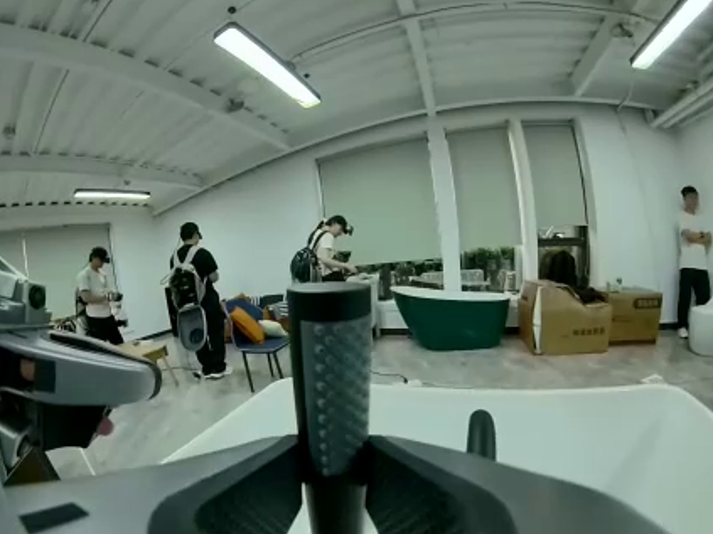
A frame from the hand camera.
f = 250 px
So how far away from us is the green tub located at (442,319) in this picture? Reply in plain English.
Measured from the camera, the green tub located at (442,319) is 2.32 meters away.

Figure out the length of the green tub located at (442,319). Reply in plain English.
The actual length of the green tub located at (442,319) is close to 1.01 meters.

